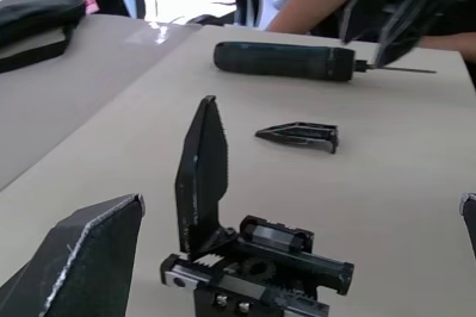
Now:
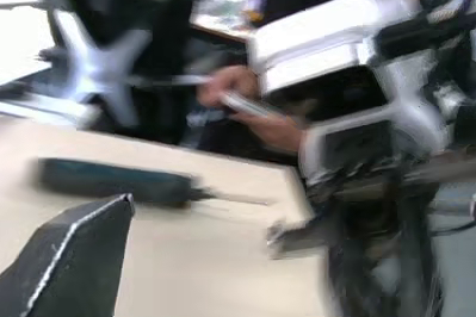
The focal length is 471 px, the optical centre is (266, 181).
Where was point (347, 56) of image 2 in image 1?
out of view
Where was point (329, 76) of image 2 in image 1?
out of view
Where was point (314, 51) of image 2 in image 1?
out of view
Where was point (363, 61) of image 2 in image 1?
out of view
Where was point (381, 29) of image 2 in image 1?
out of view
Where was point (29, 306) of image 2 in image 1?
on the gripper
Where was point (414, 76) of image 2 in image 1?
out of view
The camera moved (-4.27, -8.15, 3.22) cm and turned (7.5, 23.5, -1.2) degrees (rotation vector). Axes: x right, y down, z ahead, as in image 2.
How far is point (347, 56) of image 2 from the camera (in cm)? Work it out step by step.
Match in image 1: out of view, so can't triangulate
Depth ≈ 16.8 cm
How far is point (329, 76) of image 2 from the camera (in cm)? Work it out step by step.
Match in image 1: out of view, so can't triangulate
Depth ≈ 17.5 cm
